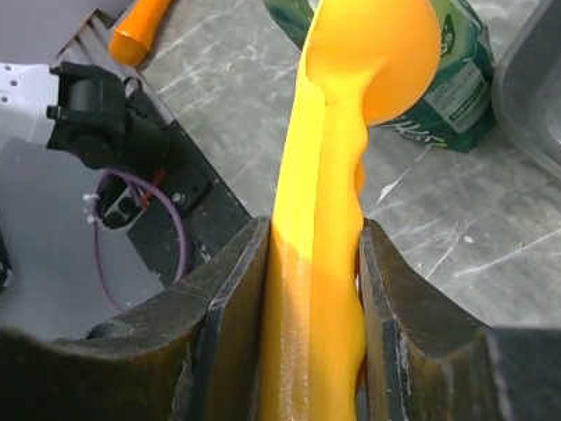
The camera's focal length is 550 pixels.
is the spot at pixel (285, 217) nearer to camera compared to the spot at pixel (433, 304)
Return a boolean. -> false
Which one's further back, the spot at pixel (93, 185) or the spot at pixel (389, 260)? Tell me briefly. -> The spot at pixel (93, 185), I'd say.
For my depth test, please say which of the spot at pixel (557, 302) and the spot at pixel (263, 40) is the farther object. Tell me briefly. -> The spot at pixel (263, 40), by depth.
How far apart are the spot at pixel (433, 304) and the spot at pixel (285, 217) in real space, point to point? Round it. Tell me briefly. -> Somewhere around 5 cm.
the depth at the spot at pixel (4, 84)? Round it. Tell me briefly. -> Roughly 50 cm from the viewpoint.
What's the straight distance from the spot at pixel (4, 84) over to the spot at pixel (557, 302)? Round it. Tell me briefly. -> It comes to 50 cm.
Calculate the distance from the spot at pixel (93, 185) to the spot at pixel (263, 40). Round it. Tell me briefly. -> It's about 28 cm.
